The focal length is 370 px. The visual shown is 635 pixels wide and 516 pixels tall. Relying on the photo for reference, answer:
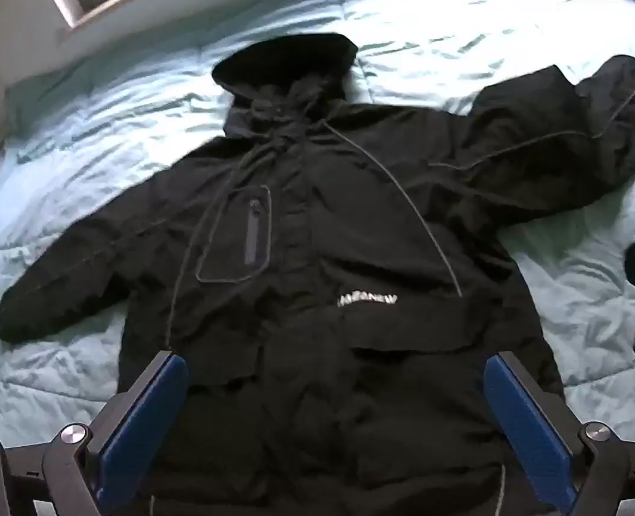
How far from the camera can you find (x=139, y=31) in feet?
2.671

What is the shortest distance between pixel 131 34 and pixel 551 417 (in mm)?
1178

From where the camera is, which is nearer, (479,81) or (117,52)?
(479,81)

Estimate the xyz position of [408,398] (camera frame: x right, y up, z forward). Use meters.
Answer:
(0.092, -0.146, 0.349)

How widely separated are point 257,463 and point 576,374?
365 mm

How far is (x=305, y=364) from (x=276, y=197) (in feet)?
0.858

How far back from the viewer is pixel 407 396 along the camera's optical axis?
0.351 m

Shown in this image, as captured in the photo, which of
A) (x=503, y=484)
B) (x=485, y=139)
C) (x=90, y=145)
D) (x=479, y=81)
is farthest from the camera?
(x=90, y=145)

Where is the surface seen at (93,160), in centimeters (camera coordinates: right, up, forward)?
(-56.7, 23.6, 77.2)

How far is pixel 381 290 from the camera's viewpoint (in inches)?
16.94

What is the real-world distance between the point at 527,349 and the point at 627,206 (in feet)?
0.827

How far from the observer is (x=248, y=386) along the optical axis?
414 millimetres

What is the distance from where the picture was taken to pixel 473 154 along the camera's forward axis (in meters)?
0.468

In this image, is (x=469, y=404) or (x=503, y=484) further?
(x=469, y=404)

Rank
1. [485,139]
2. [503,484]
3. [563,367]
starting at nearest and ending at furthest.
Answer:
1. [503,484]
2. [563,367]
3. [485,139]

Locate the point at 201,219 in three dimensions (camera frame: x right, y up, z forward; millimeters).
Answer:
(-186, 60, 563)

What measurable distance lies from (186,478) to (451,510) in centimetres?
29.4

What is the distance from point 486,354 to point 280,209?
0.348m

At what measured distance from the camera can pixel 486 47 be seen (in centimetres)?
56.2

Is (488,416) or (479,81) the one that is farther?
(479,81)

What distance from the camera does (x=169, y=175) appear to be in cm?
64.2

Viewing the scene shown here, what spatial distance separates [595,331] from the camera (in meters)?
0.327

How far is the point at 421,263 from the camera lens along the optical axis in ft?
1.409
